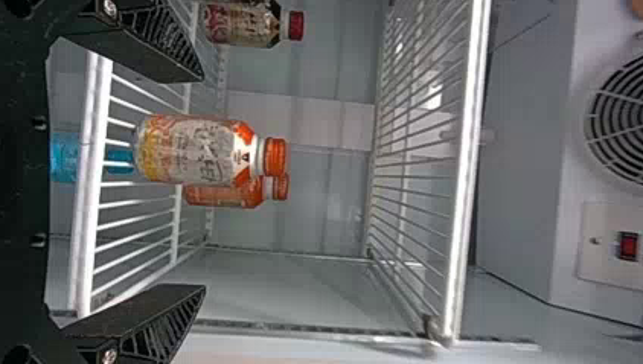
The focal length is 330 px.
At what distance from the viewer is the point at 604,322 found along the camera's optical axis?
382 mm

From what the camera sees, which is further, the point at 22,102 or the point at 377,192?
the point at 377,192

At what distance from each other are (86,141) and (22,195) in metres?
0.192

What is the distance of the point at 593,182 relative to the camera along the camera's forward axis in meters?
0.394

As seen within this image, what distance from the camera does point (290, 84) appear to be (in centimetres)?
58.6

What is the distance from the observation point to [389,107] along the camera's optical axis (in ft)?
1.800

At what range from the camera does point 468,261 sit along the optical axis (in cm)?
60.6

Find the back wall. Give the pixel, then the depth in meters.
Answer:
[299, 119], 0.579 meters

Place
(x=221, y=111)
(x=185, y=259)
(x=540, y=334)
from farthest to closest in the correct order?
(x=221, y=111) > (x=185, y=259) > (x=540, y=334)

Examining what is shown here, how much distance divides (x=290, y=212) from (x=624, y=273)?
0.462 m

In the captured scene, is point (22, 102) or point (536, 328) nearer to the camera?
point (22, 102)

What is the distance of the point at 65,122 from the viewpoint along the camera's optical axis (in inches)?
21.67

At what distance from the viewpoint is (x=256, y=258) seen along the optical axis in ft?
1.745

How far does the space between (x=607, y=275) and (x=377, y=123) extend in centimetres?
37.3

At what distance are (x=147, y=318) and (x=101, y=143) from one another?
0.548ft

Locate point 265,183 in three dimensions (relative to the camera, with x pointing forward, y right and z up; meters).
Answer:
(0.422, -0.071, -0.002)

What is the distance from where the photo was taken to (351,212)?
1.962ft

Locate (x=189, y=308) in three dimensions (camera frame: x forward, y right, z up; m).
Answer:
(0.162, -0.064, -0.062)
